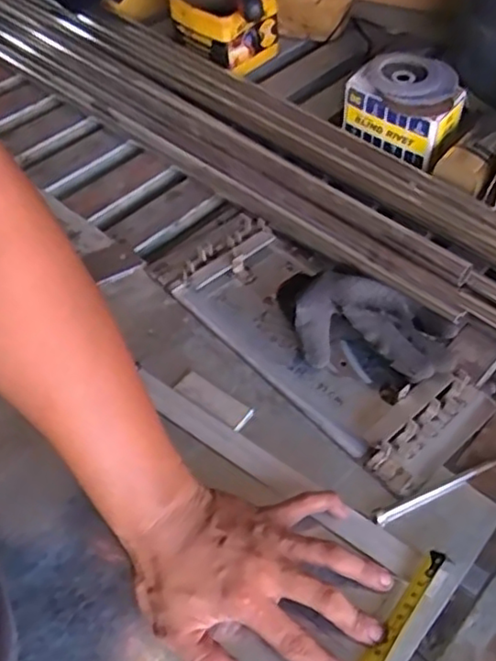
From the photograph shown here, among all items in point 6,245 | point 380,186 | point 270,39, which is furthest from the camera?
point 270,39

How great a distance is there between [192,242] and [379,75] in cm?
29.8

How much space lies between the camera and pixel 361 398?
1.875ft

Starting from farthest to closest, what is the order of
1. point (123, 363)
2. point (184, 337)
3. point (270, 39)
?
point (270, 39) > point (184, 337) > point (123, 363)

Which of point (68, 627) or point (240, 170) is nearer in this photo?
point (68, 627)

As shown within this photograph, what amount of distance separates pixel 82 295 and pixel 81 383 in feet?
0.19

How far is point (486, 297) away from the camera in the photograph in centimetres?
61.4

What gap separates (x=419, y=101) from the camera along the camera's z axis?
71.1 cm

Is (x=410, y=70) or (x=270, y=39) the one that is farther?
(x=270, y=39)

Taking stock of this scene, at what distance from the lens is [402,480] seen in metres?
0.51

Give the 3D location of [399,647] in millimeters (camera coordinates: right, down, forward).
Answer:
(110, 232, 436)

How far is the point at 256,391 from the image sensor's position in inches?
23.02

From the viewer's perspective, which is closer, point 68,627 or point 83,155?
point 68,627

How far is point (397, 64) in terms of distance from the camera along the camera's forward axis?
2.470 ft

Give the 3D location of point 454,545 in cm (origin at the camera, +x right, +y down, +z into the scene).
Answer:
(16.4, 17.1, 47.5)

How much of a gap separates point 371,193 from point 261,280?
163mm

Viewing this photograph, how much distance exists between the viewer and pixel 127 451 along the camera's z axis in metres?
0.44

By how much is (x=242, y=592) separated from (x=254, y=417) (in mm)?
174

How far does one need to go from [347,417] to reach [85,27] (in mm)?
708

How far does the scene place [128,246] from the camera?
71.7 centimetres

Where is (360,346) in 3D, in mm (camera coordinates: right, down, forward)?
(112, 16, 606)

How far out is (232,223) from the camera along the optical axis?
2.379 feet
